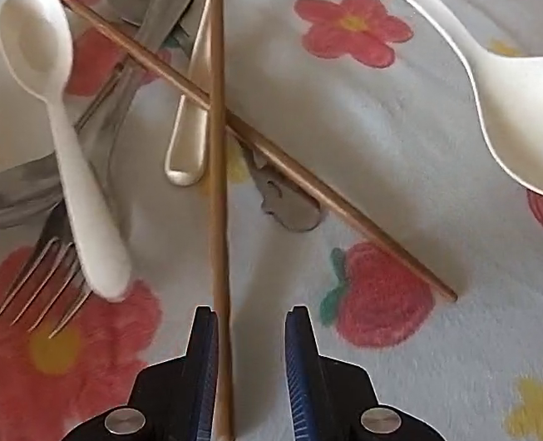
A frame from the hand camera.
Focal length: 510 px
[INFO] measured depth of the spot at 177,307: 14.8cm.
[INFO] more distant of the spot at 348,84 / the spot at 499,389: The spot at 348,84.
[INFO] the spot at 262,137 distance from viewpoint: 17.7cm.
